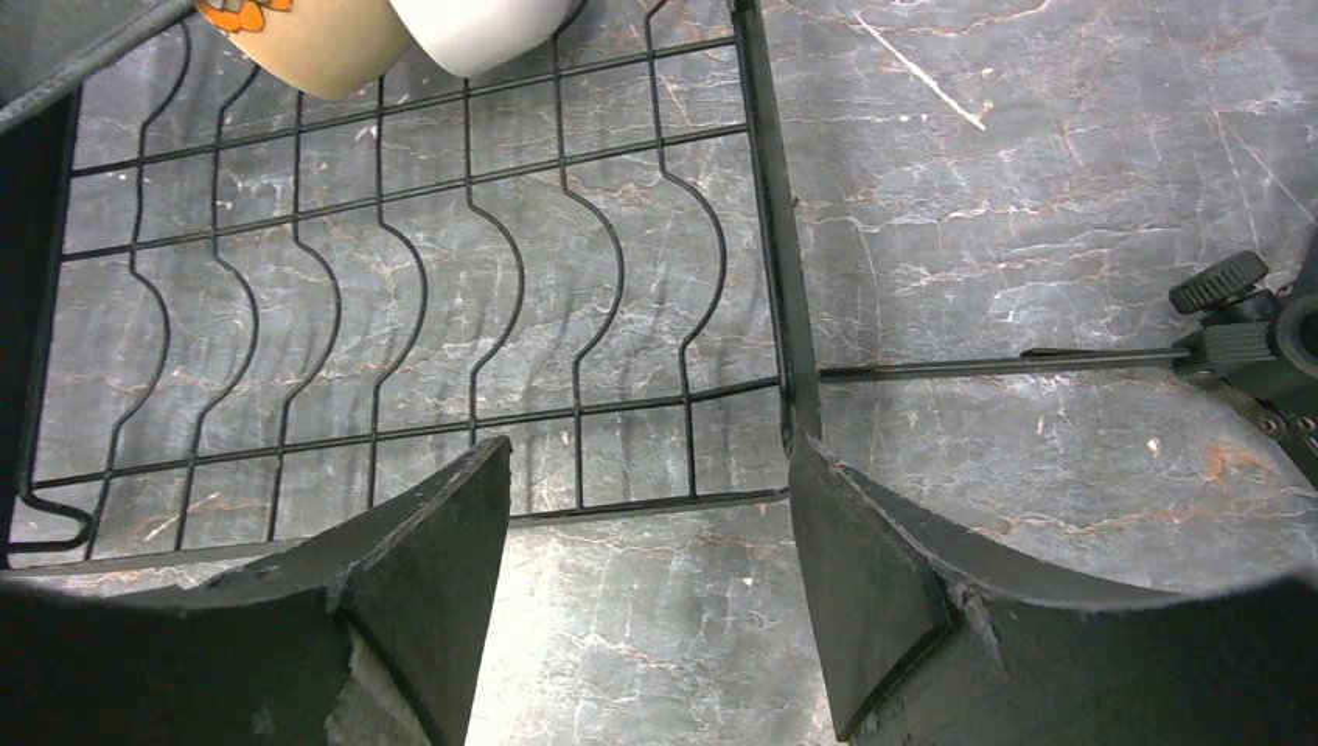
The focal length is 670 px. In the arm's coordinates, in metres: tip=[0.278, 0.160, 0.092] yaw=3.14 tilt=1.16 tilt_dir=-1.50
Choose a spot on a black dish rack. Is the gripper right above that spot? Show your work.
Black dish rack: pixel (39, 143)
Going straight down, the gripper lands at: (690, 487)
Gap right in the picture ≈ -0.251 m
Gap up in the picture ≈ 0.135 m
Picture right, in the arm's axes = (cos(yaw), sin(yaw)) = (cos(3.14), sin(3.14)) = (-1.000, 0.002)
Picture up, in the arm's axes = (-sin(yaw), cos(yaw)) = (-0.002, -1.000)
Move = gap right · picture right + gap up · picture up = -0.251 · (-1.000, 0.002) + 0.135 · (-0.002, -1.000) = (0.251, -0.136) m
New position = tip + move = (0.278, 0.160) + (0.251, -0.136) = (0.529, 0.024) m
Length of the move = √(0.251² + (-0.136)²) = 0.285 m
Lined up (within 0.02 m)? 0.285 ≥ 0.02, so no
